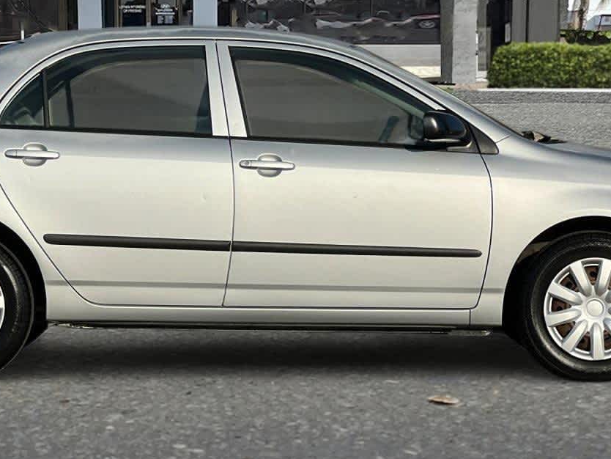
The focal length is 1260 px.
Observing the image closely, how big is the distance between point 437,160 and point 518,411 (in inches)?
46.5

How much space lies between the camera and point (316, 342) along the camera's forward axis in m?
6.68

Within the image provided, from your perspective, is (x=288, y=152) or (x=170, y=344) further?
(x=170, y=344)

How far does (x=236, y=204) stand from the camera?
18.3ft

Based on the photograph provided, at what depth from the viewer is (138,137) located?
5.65 meters

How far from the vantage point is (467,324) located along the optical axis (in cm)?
574

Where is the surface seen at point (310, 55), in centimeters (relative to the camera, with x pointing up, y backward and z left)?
(81, -583, -2)

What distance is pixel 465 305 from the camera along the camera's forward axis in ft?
18.7

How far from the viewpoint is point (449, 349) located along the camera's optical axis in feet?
21.4

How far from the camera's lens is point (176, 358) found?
627 cm

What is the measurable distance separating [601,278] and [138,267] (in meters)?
2.07

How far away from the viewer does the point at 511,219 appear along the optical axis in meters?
5.64

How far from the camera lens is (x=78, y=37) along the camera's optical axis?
19.4 feet

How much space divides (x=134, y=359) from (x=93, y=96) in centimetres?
137

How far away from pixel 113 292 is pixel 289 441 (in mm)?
1265

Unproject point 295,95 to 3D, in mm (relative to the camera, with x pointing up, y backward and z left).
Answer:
(615, -5767, 46)

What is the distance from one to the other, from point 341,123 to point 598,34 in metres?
32.7

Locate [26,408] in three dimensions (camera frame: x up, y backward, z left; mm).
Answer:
(-753, -5286, 1180)

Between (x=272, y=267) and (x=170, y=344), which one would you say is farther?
(x=170, y=344)

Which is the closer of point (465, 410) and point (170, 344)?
point (465, 410)

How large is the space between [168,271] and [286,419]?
3.07 feet
